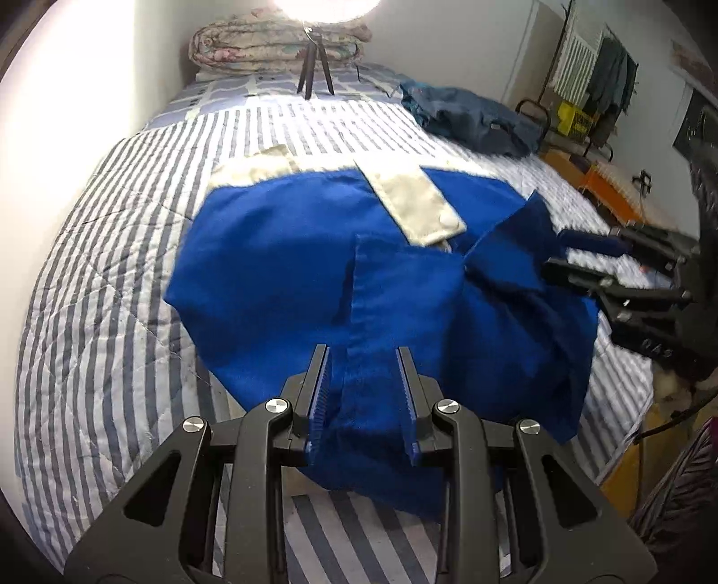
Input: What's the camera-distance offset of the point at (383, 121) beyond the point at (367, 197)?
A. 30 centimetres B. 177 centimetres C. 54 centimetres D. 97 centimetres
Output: A
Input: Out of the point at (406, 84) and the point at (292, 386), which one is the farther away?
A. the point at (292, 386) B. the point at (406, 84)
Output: B
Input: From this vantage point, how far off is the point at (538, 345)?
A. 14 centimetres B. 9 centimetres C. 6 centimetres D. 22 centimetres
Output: A
